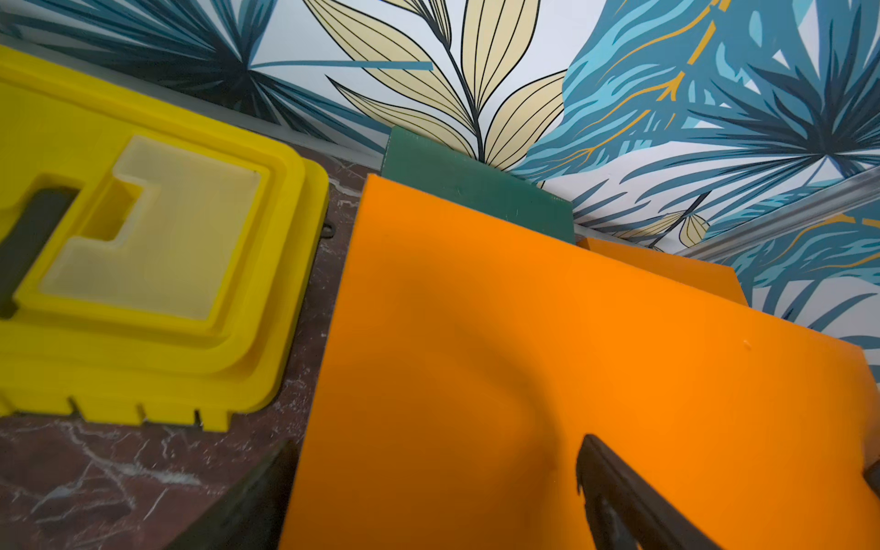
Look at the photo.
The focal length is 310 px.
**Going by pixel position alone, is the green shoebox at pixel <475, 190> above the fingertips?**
Yes

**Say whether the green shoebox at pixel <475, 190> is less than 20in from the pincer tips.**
Yes

